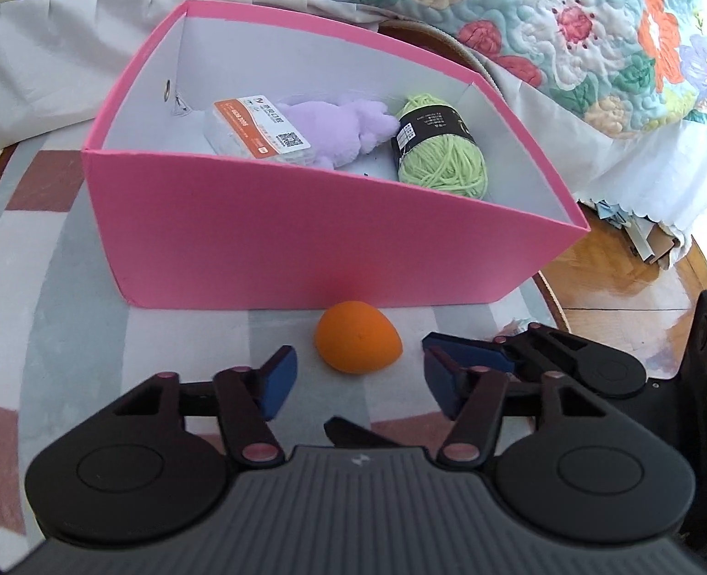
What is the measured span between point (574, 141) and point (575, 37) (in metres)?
0.134

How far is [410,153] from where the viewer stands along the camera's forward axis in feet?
0.892

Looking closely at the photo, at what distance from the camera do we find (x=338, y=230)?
0.476 ft

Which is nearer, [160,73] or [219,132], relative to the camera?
[160,73]

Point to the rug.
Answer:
(57, 311)

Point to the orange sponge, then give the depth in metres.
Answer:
(358, 337), 0.177 metres

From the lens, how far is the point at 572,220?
211 millimetres

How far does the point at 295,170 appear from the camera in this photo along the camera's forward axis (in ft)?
0.360

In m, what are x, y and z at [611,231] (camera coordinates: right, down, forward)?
(0.581, -0.120, 0.604)

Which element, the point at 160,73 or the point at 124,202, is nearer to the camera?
the point at 124,202

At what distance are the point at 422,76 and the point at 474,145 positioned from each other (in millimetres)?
89

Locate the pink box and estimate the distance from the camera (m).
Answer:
[310, 247], 0.153 m

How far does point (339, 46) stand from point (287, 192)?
0.695 feet

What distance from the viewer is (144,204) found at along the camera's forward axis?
10.6cm

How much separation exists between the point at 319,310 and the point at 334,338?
0.039 meters

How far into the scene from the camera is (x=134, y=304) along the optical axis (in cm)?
16.2

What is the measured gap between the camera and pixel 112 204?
101 millimetres

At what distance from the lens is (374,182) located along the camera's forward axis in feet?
0.401

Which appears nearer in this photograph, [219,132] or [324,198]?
[324,198]

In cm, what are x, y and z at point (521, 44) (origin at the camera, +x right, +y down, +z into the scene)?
(17.0, -24.3, 25.0)
